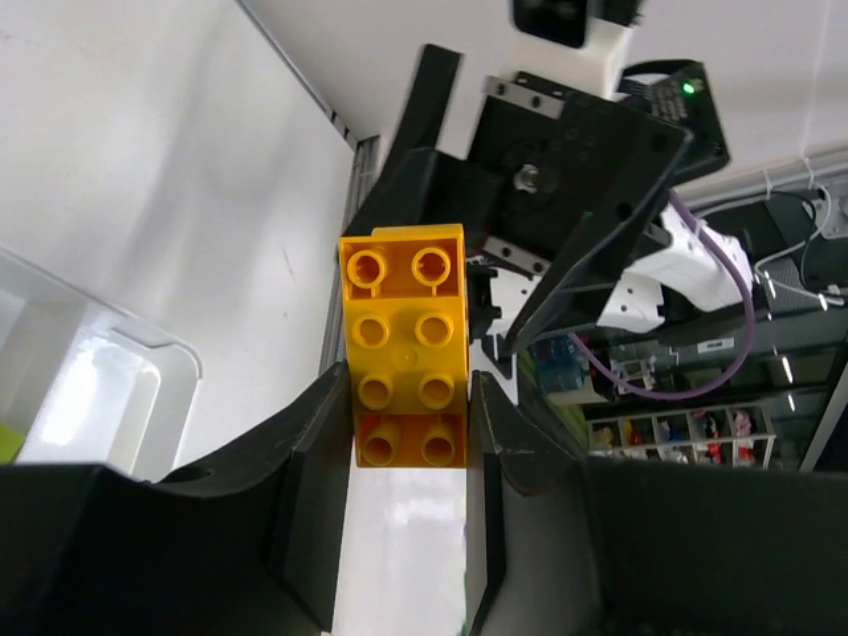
How broad is the yellow brick?
A. 115 mm
B. 59 mm
C. 30 mm
D. 16 mm
Answer: C
What size is the yellow brick along its longest edge?
A. 62 mm
B. 39 mm
Answer: A
